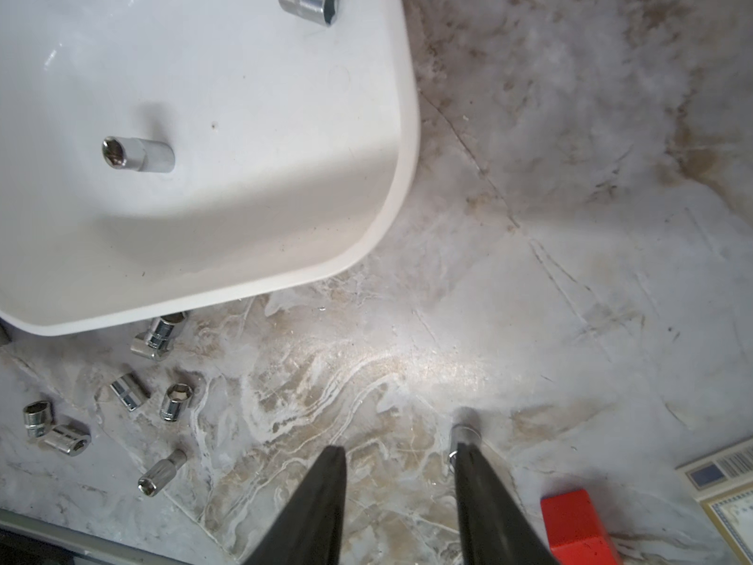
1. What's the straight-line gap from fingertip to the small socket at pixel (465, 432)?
Close to 11.2 centimeters.
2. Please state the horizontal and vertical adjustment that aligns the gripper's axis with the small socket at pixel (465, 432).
Shift 3.8 centimeters to the right and 7.7 centimeters down.
